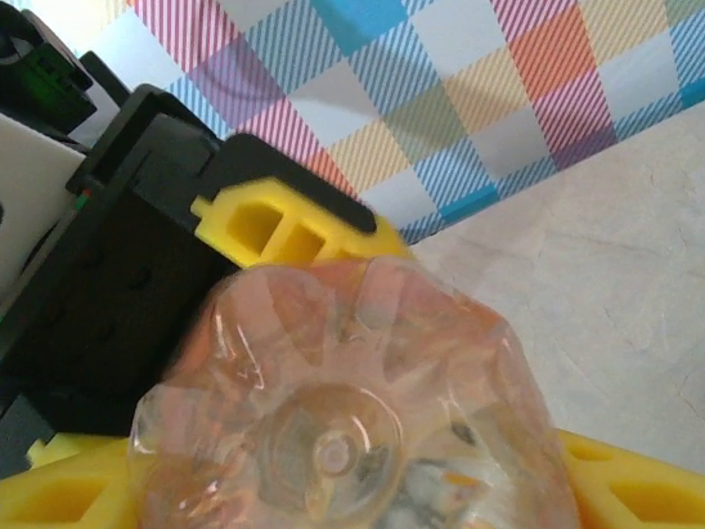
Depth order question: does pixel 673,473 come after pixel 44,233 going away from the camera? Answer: no
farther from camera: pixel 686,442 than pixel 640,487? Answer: yes
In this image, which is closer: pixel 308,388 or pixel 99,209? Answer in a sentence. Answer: I'd say pixel 308,388.
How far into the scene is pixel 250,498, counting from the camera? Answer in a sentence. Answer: I'd estimate 0.06 m.
